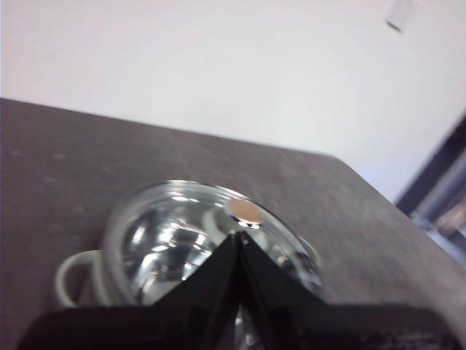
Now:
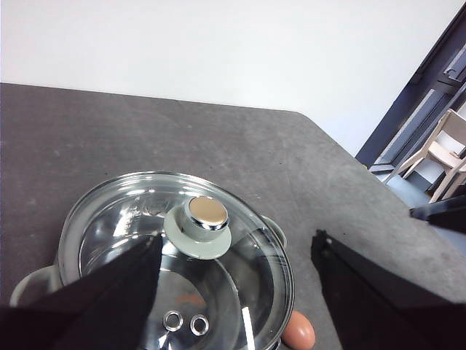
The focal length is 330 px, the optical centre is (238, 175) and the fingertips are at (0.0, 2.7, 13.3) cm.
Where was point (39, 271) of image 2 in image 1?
[84, 253]
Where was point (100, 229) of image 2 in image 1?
[142, 232]
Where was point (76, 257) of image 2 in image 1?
[119, 245]
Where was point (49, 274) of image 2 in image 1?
[94, 258]
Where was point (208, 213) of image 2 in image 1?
[246, 214]
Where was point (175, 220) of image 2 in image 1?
[213, 221]
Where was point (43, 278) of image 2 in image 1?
[87, 261]
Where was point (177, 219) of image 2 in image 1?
[215, 220]
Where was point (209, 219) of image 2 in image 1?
[246, 219]
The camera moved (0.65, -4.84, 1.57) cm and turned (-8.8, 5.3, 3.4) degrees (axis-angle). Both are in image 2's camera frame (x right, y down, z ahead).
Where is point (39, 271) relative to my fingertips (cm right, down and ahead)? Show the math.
In image 1: (84, 253)
Lens distortion: small
Corrected for the turn = (84, 253) rotated by (8.8, -5.3, -3.4) degrees = (53, 213)
Disparity in y = 213 - 271 = -58 px
Pixels from centre = 213 - 175 = 38 px
Depth = (focal length * move down - pixels from centre * move ahead) / disparity = (330 * (-4.84) - 38 * 1.57) / (-58) = (-1597.2 - 59.66) / (-58) = -1656.86 / (-58) = 28.6 cm
Right of the camera = (x - centre x) * depth / focal length = (39 - 238) * 28.6 / 330 = -17.2 cm
Down from the camera = (y - centre y) * depth / focal length = (271 - 175) * 28.6 / 330 = 8.3 cm
From the fingertips = (right, down, depth) - fingertips = (-17.2, 8.3, 28.6) - (0.0, 2.7, 13.3) = (-17.2, 5.6, 15.3) cm
Between the fingers? no
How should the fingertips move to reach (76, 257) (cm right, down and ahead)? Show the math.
In image 1: (119, 245)
Lens distortion: small
Corrected for the turn = (119, 245) rotated by (8.8, -5.3, -3.4) degrees = (89, 203)
Disparity in y = 203 - 257 = -54 px
Pixels from centre = 203 - 175 = 28 px
Depth = (focal length * move down - pixels from centre * move ahead) / disparity = (330 * (-4.84) - 28 * 1.57) / (-54) = (-1597.2 - 43.96) / (-54) = -1641.16 / (-54) = 30.4 cm
Right of the camera: about -14.9 cm
Down from the camera: about 7.4 cm
From the fingertips = (right, down, depth) - fingertips = (-14.9, 7.4, 30.4) - (0.0, 2.7, 13.3) = (-14.9, 4.7, 17.1) cm
Between the fingers? no
